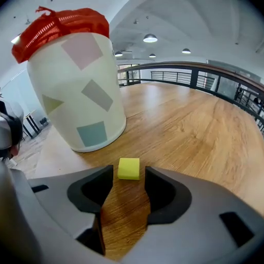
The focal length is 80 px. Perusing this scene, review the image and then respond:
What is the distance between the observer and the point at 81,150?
14.4cm

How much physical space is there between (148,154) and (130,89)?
576 millimetres

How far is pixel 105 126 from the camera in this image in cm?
13.7

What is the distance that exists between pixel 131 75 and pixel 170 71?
11.509ft

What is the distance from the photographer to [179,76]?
16.336ft

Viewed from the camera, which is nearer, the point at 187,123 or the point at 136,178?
the point at 136,178

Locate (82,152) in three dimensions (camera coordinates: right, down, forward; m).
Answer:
(-0.109, 0.047, 0.151)

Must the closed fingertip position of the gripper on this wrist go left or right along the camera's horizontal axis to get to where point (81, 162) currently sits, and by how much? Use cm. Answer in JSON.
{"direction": "left", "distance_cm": 8.9}

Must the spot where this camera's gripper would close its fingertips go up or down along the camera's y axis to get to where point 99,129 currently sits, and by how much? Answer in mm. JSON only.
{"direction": "up", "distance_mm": 54}

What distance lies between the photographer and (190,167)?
0.107m

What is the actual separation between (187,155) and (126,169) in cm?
11.2

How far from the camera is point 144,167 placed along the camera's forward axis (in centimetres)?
11.9

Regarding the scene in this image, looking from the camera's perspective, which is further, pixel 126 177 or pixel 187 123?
pixel 187 123

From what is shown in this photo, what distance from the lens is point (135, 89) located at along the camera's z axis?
540 mm

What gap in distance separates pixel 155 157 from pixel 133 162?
0.043 meters

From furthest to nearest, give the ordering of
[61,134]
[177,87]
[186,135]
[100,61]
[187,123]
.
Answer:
[177,87] > [187,123] > [186,135] > [61,134] > [100,61]

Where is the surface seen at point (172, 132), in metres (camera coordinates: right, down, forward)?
(0.095, 0.002, 0.172)

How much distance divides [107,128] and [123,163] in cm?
7.1

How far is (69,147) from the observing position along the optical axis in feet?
0.535

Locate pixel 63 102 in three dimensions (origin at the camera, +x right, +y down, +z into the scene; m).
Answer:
(-0.094, -0.040, 0.082)

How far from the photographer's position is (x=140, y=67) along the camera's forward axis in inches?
39.99

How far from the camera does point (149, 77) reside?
22.991 feet

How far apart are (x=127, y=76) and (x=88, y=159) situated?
176.9 cm

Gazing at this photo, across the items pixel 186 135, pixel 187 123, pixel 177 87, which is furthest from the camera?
pixel 177 87

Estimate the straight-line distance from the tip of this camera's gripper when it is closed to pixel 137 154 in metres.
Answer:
0.039

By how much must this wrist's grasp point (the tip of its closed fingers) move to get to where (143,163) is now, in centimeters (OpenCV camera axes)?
(2.9, 0.4, 1.7)
